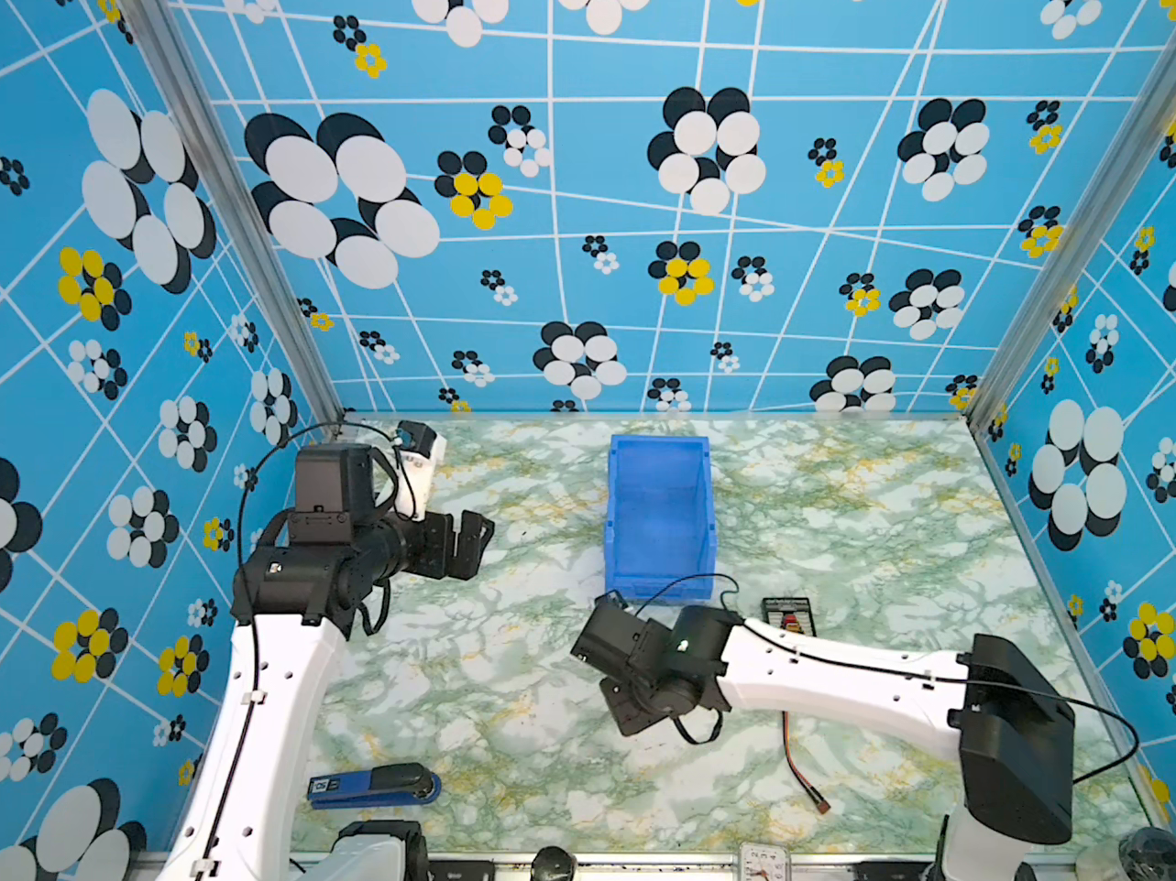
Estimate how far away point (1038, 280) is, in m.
1.037
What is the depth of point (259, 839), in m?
0.397
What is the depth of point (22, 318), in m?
0.624
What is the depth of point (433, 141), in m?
0.896
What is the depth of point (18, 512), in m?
0.620
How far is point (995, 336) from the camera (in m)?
1.125
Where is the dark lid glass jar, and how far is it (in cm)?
(553, 869), 67.8 cm
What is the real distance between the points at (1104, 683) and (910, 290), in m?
0.636
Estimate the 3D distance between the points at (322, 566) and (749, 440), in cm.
84.1
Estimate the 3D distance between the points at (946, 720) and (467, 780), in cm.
59.5
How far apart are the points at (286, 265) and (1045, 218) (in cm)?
112.1
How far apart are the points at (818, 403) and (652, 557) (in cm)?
46.4
